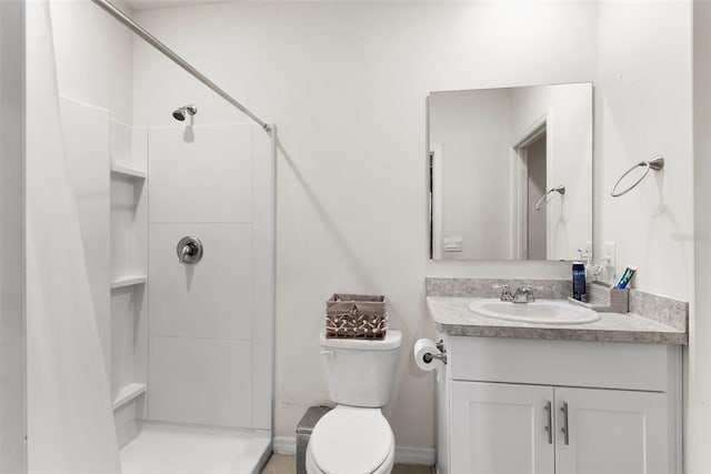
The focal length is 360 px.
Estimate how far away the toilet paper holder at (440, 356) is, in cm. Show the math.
Edge pixels: (442, 339), (443, 362)
Physical span ~ 9.2 cm
Span in the image = sqrt((443 - 442)**2 + (362 - 339)**2) = 23 px
Distance = focal length * physical span / span in the image = 360 * 9.2 / 23 = 144.0 cm
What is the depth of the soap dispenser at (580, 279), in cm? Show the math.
Edge pixels: (578, 261), (579, 301)
Physical span ~ 18.8 cm
Span in the image = sqrt((579 - 578)**2 + (301 - 261)**2) = 40 px
Distance = focal length * physical span / span in the image = 360 * 18.8 / 40 = 169.2 cm
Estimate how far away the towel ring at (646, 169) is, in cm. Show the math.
Edge pixels: (610, 193), (663, 158)
Physical span ~ 24.2 cm
Span in the image = sqrt((663 - 610)**2 + (193 - 158)**2) = 64 px
Distance = focal length * physical span / span in the image = 360 * 24.2 / 64 = 136.1 cm
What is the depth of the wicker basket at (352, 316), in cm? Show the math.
Edge pixels: (325, 318), (387, 318)
Physical span ~ 28.9 cm
Span in the image = 387 - 325 = 62 px
Distance = focal length * physical span / span in the image = 360 * 28.9 / 62 = 167.8 cm
